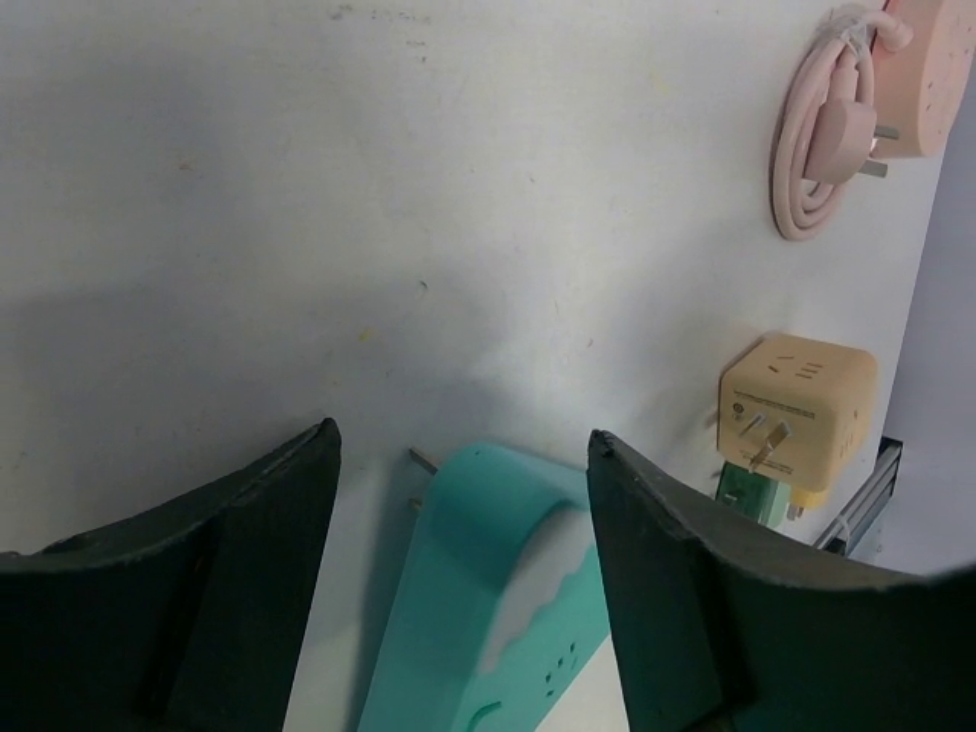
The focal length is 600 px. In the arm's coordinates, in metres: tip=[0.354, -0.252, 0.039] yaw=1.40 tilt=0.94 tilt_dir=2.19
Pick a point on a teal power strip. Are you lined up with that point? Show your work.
Teal power strip: pixel (496, 624)
Where the gripper would land if it went straight down: (400, 414)
Error right in the image ≈ -0.004 m
Error up in the image ≈ -0.042 m
Image right, in the arm's axes = (cos(yaw), sin(yaw)) = (cos(1.40), sin(1.40)) = (0.170, 0.985)
Image up, in the arm's axes = (-sin(yaw), cos(yaw)) = (-0.985, 0.170)
Move = error right * image right + error up * image up = -0.004 * (0.170, 0.985) + (-0.042) * (-0.985, 0.170) = (0.041, -0.011) m
Goal = tip + move = (0.354, -0.252) + (0.041, -0.011) = (0.395, -0.263) m
Distance to move = sqrt(0.041^2 + (-0.011)^2) = 0.042 m
Lined up (within 0.02 m)? 0.042 >= 0.02, so no
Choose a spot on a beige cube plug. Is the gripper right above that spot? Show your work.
Beige cube plug: pixel (798, 397)
Where the gripper would land if it went straight down: (400, 414)
Error right in the image ≈ 0.196 m
Error up in the image ≈ -0.028 m, ignoring height (the point only appears above the landing spot because of the viewpoint)
Image right, in the arm's axes = (cos(yaw), sin(yaw)) = (cos(1.40), sin(1.40)) = (0.170, 0.985)
Image up, in the arm's axes = (-sin(yaw), cos(yaw)) = (-0.985, 0.170)
Move = error right * image right + error up * image up = 0.196 * (0.170, 0.985) + (-0.028) * (-0.985, 0.170) = (0.061, 0.188) m
Goal = tip + move = (0.354, -0.252) + (0.061, 0.188) = (0.415, -0.064) m
Distance to move = sqrt(0.061^2 + 0.188^2) = 0.198 m
Lined up (within 0.02 m)? 0.198 >= 0.02, so no
